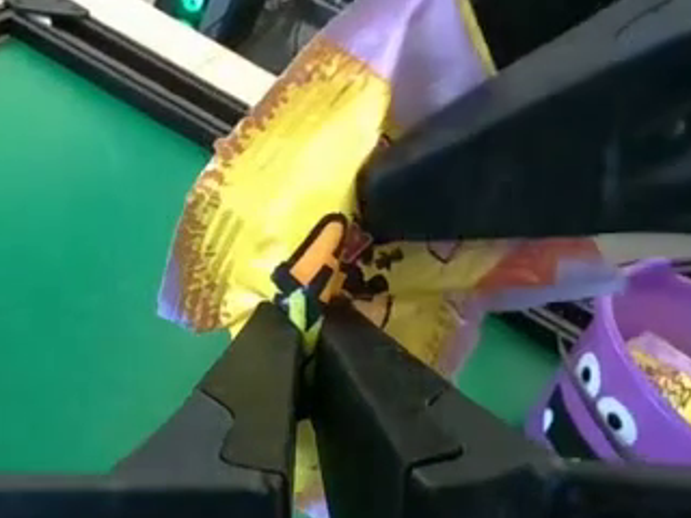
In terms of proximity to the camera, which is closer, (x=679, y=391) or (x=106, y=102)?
(x=679, y=391)

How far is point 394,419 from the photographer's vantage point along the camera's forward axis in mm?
70

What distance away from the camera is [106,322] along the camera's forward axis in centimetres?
44.2

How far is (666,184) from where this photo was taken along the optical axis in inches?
4.42

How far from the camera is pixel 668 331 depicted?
53.4 centimetres

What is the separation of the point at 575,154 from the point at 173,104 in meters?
0.57

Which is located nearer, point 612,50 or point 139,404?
point 612,50

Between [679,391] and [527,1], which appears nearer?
[527,1]

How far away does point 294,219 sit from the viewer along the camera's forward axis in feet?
0.33

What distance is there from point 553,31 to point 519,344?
503 millimetres

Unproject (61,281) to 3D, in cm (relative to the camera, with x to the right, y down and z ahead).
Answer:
(-18.9, 1.6, 44.6)

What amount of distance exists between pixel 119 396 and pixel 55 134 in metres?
0.24

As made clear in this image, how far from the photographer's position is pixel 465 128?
0.322 feet

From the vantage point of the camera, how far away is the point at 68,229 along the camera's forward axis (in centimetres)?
47.8

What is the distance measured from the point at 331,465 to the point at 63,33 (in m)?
0.64

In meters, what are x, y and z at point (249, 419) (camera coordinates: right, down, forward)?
(-0.009, 0.015, 0.067)

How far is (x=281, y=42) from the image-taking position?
2.48m

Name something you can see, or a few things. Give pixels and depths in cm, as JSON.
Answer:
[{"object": "yellow candy packet", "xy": [290, 195], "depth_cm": 10.1}]
